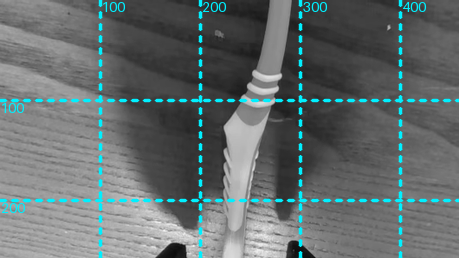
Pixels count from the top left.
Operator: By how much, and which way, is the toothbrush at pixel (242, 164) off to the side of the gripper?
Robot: Right: 0.5 cm.
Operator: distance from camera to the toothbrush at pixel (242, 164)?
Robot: Approx. 8.2 cm.
